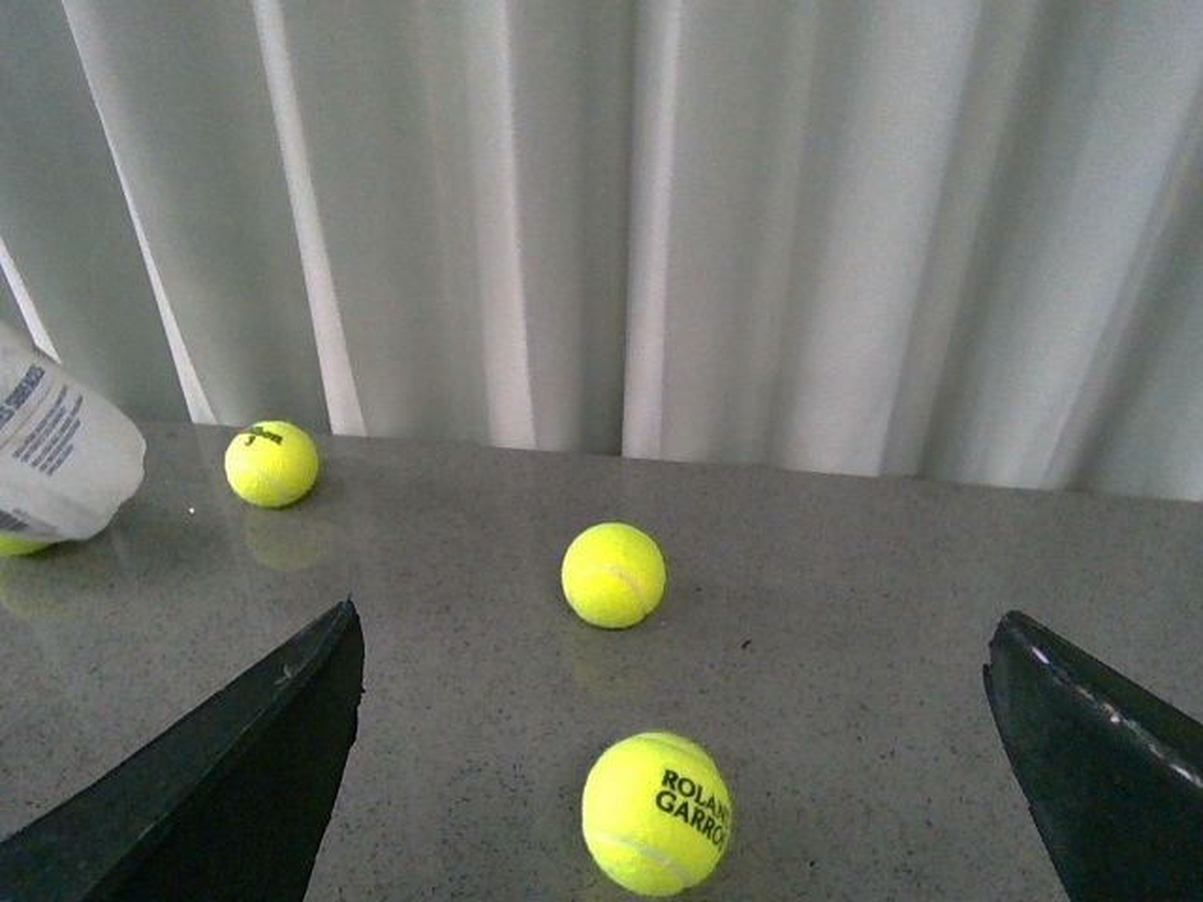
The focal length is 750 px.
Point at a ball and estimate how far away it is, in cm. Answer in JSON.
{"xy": [658, 803], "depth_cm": 30.6}
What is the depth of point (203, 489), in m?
0.63
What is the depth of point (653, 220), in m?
0.57
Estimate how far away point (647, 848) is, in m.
0.30
